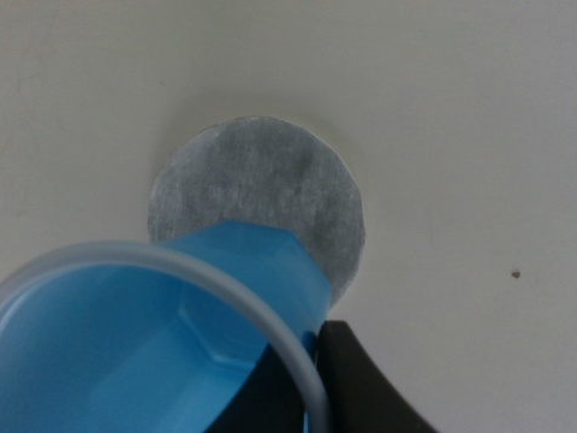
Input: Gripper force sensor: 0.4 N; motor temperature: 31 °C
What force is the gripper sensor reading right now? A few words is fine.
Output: It reads 0.4 N.
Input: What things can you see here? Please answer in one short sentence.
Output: I can see a blue cup, a flat grey disc, part of a black gripper and a small dark speck on a pale surface.
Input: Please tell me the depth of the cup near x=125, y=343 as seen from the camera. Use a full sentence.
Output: The cup near x=125, y=343 has a depth from the camera of 174 millimetres.
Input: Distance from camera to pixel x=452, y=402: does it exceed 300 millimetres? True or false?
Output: false
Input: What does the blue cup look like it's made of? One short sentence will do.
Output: The cup looks like it's made of plastic.
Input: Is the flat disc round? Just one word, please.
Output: Yes
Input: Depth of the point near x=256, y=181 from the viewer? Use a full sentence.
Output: Relative to the camera, the point near x=256, y=181 sits at a depth of 206 millimetres.
